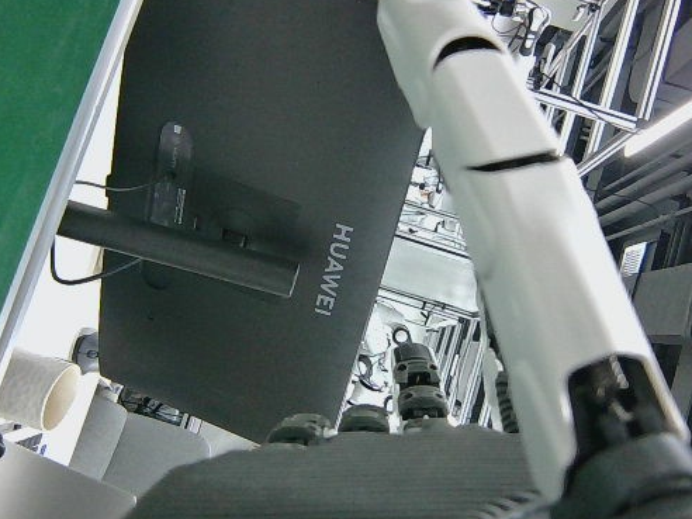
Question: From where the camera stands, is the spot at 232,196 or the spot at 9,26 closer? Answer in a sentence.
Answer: The spot at 9,26 is nearer.

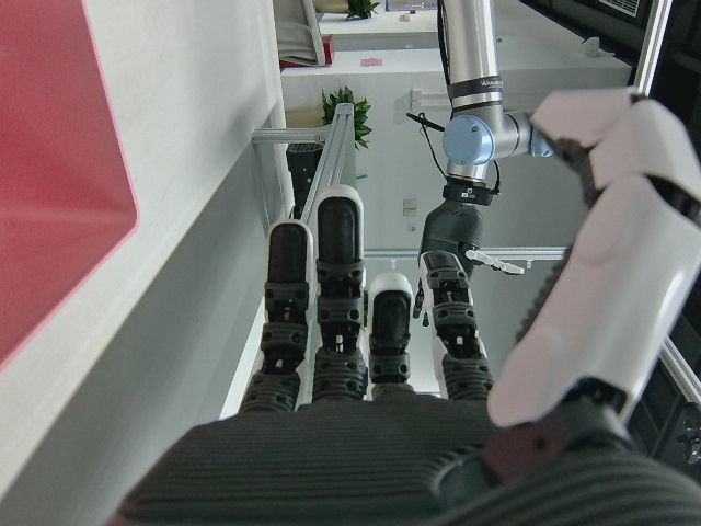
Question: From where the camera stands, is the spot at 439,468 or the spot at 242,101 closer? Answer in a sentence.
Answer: The spot at 439,468 is nearer.

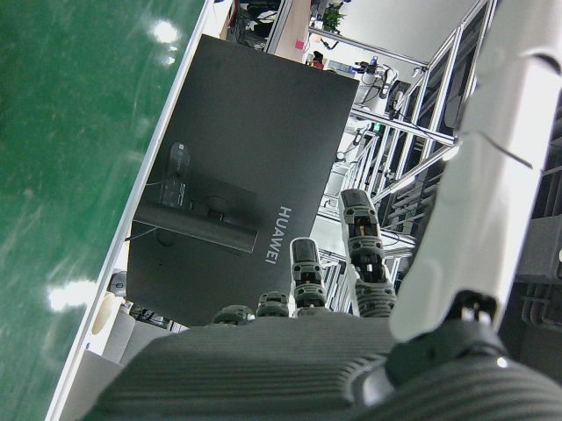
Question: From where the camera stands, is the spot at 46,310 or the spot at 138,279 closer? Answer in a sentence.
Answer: The spot at 46,310 is nearer.

